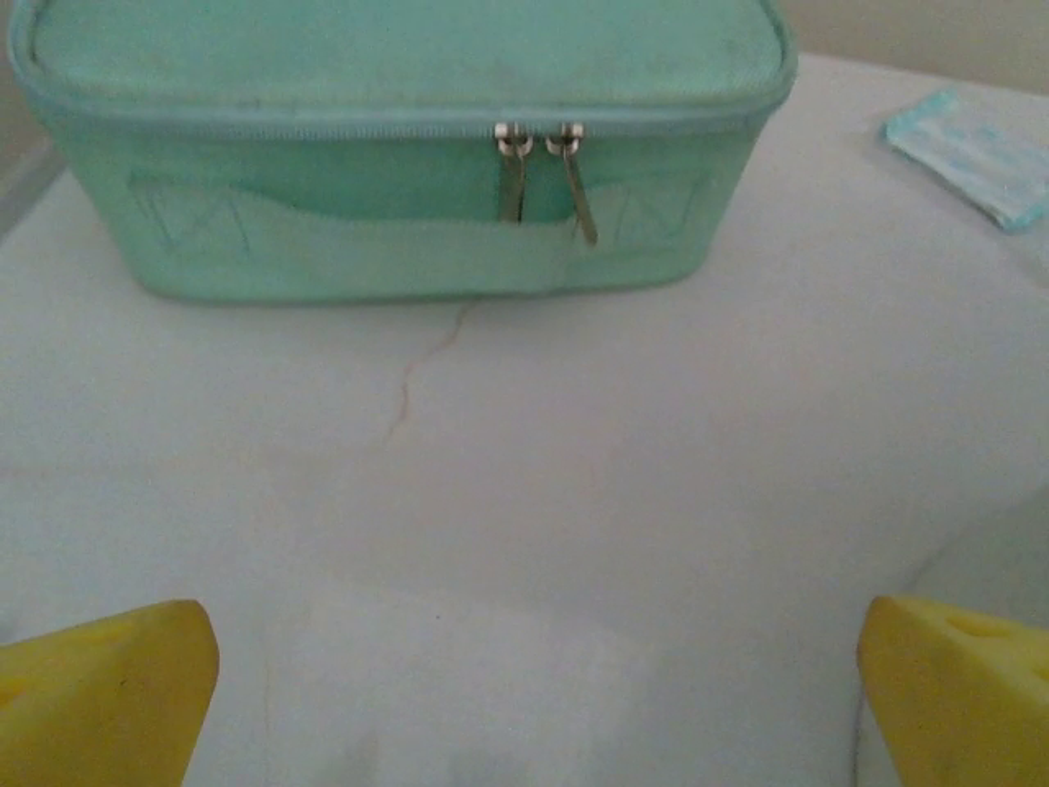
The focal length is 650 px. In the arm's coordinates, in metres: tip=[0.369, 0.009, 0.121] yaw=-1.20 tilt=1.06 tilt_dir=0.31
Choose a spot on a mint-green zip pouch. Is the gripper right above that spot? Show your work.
Mint-green zip pouch: pixel (395, 148)
Spot straight below the gripper: (500, 732)
Error right in the picture ≈ -0.037 m
Error up in the picture ≈ 0.147 m
Picture right, in the arm's axes = (cos(yaw), sin(yaw)) = (cos(-1.20), sin(-1.20)) = (0.362, -0.932)
Picture up, in the arm's axes = (-sin(yaw), cos(yaw)) = (0.932, 0.362)
Move = error right * picture right + error up * picture up = -0.037 * (0.362, -0.932) + 0.147 * (0.932, 0.362) = (0.124, 0.088) m
New position = tip + move = (0.369, 0.009) + (0.124, 0.088) = (0.493, 0.097) m
Distance to move = sqrt(0.124^2 + 0.088^2) = 0.152 m
Lined up (within 0.02 m)? 0.152 >= 0.02, so no
